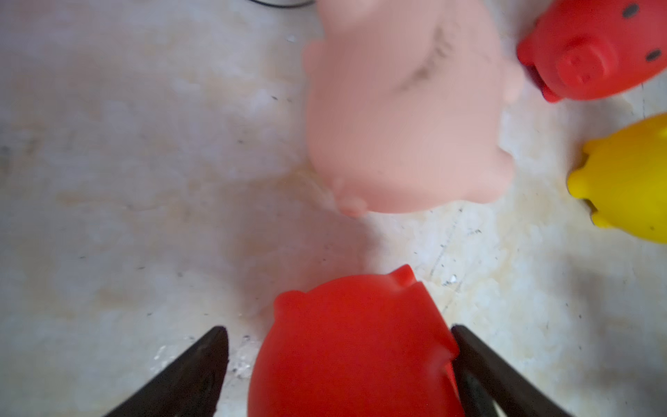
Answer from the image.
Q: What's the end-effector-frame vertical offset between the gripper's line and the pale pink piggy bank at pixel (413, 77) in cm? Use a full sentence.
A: To line the gripper up with the pale pink piggy bank at pixel (413, 77) in its own frame, it must move 9 cm up.
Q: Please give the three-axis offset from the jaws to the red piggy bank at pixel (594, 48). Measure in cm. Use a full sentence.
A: Relative to the gripper's fingertips, the red piggy bank at pixel (594, 48) is positioned 20 cm to the right, 11 cm up and 15 cm forward.
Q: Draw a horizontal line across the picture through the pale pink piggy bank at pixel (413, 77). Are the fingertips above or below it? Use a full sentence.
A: In the picture, the fingertips are below the pale pink piggy bank at pixel (413, 77).
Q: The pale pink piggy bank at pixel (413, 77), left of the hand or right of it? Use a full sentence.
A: To bring the tool in line with the pale pink piggy bank at pixel (413, 77), nudge it right.
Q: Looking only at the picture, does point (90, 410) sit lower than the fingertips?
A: Yes.
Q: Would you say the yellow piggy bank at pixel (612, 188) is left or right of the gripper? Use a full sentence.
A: Compared with the jaws, the yellow piggy bank at pixel (612, 188) is off to the right.
